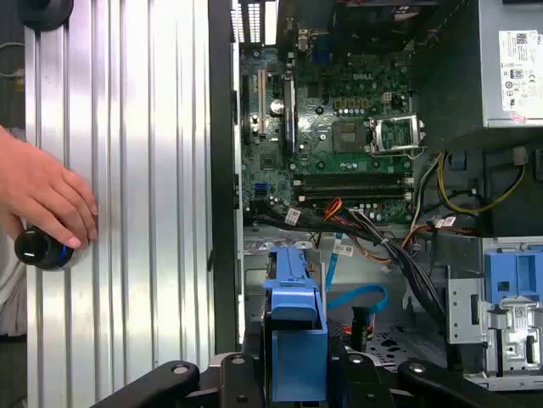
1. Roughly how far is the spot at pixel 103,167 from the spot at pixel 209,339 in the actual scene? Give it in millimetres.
284
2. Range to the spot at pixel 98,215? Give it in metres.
0.468
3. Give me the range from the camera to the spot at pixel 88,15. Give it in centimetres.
47.1
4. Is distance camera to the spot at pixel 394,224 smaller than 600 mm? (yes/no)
Yes.
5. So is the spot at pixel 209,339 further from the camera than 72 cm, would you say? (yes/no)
No.
